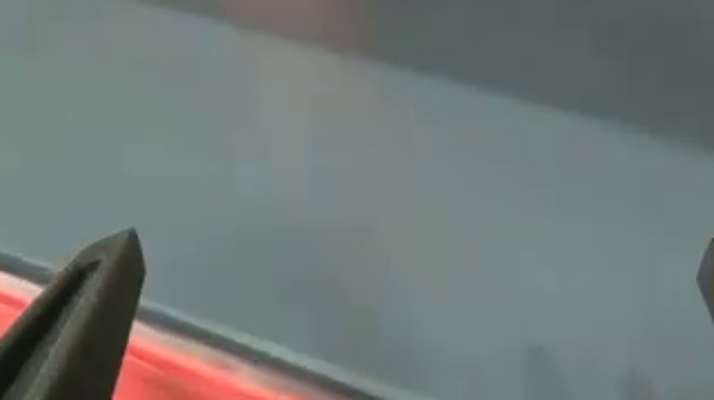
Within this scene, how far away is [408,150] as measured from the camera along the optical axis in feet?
0.864

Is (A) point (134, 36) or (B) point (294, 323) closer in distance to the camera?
(B) point (294, 323)

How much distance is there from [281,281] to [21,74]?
0.155m

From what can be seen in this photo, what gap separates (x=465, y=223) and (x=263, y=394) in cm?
8.7

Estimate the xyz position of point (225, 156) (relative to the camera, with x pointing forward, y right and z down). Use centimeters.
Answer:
(26.6, -4.7, -1.5)

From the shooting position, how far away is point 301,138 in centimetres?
27.0

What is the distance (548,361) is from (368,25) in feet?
0.553

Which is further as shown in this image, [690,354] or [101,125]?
[101,125]

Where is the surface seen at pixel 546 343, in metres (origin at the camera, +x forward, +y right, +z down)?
(0.210, 0.057, 0.043)

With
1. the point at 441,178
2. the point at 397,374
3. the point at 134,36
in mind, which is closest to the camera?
the point at 397,374

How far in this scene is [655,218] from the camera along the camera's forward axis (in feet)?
0.787

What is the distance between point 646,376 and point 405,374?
0.229 feet

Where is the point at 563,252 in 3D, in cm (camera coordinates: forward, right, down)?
(23.2, 6.7, 1.7)

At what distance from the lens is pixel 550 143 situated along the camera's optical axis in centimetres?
26.3

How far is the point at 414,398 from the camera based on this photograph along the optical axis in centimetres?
20.0

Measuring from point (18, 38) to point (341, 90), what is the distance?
0.472 feet

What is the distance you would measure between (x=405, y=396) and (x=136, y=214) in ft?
0.372

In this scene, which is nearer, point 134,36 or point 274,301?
point 274,301

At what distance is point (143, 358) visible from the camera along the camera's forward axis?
222mm

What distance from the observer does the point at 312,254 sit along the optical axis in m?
0.235

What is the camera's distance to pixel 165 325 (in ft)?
0.722

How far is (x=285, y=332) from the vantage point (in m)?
0.216

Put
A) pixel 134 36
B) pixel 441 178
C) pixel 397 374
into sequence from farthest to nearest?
pixel 134 36 > pixel 441 178 > pixel 397 374
